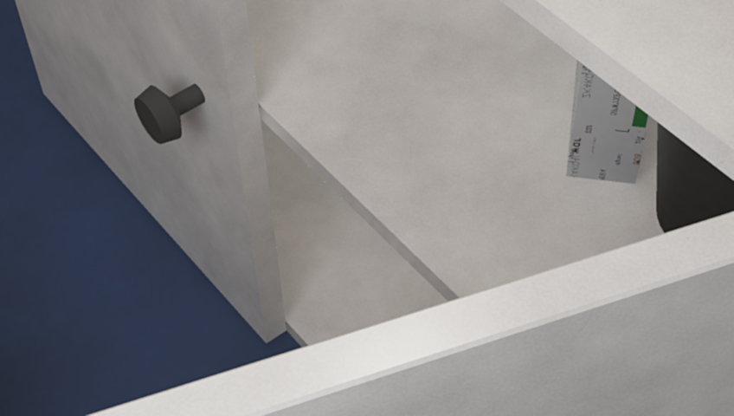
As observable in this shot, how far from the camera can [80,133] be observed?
2.721 feet

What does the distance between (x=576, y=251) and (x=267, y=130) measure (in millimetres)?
328

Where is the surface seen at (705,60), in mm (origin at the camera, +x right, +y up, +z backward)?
(93, 41, -358)

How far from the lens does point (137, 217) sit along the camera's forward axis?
2.595ft

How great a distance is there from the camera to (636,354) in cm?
33.3

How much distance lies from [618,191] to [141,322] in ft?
1.015

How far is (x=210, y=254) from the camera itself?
0.727m

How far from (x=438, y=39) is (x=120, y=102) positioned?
20.0 centimetres

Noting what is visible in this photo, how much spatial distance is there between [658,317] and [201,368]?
1.430 ft

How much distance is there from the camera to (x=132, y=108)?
70.6cm

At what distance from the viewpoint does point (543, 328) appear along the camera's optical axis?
12.05 inches

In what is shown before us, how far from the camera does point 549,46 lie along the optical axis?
2.010 ft

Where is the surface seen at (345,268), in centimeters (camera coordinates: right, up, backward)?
(-1.2, -3.5, -75.1)

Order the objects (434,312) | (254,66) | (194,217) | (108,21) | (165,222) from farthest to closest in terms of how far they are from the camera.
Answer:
(165,222) > (194,217) > (108,21) > (254,66) > (434,312)

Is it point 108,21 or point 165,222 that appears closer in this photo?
point 108,21

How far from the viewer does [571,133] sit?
1.810 feet

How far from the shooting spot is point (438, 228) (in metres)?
0.545

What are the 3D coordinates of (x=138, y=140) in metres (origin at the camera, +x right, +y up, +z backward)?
(-0.128, 0.038, -0.728)

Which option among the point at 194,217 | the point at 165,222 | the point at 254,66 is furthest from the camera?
the point at 165,222

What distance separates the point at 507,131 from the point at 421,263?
0.269 feet

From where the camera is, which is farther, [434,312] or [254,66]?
[254,66]

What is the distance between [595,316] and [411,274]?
1.435 feet

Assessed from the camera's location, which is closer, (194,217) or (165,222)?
(194,217)
